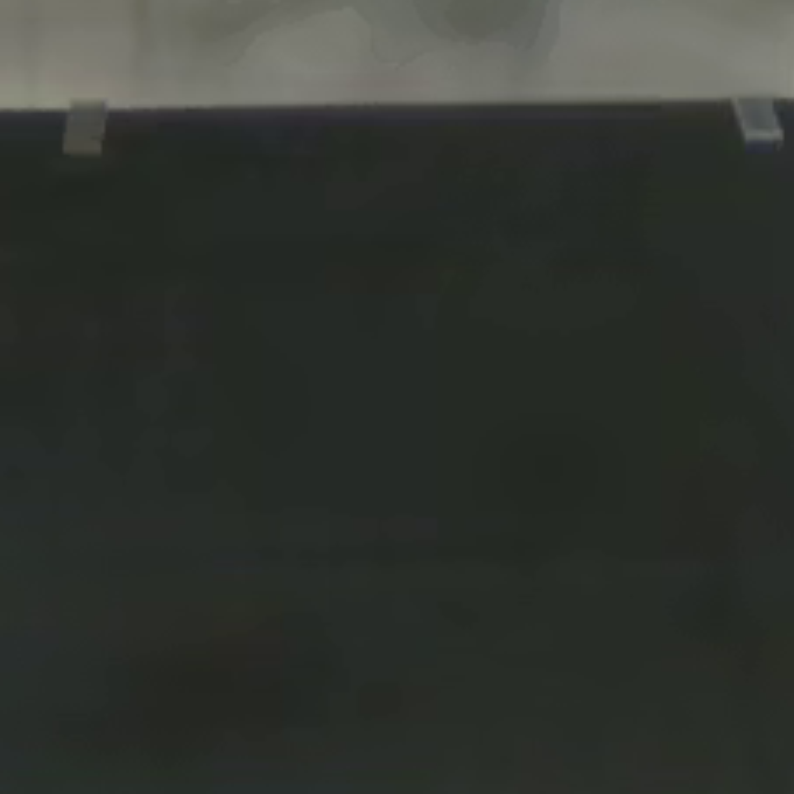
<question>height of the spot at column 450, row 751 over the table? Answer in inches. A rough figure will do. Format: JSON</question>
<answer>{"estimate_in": 0}</answer>
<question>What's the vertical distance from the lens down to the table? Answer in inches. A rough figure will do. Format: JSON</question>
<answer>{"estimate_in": 18}</answer>
